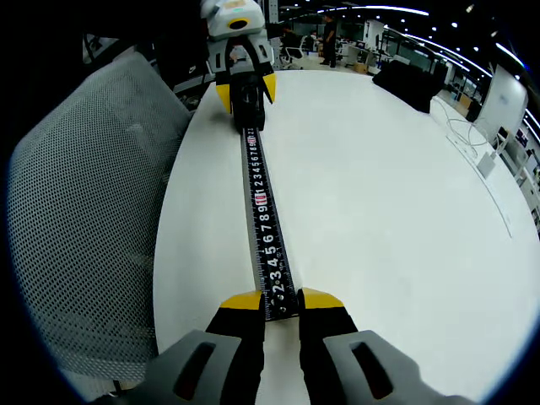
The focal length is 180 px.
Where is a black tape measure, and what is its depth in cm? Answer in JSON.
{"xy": [271, 261], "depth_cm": 13.0}
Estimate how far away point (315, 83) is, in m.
0.393
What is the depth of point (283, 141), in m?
0.235
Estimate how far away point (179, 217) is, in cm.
17.2
